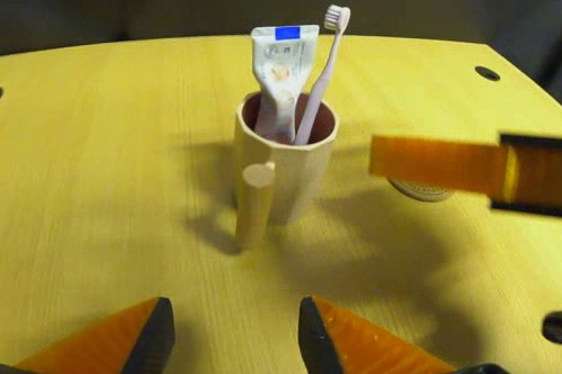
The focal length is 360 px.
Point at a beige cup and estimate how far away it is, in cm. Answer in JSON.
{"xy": [302, 160], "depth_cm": 25.1}
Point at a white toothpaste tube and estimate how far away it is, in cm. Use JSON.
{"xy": [282, 42], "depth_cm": 23.0}
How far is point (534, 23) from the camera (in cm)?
58.6
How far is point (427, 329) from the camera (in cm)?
23.2
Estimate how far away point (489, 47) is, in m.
0.656
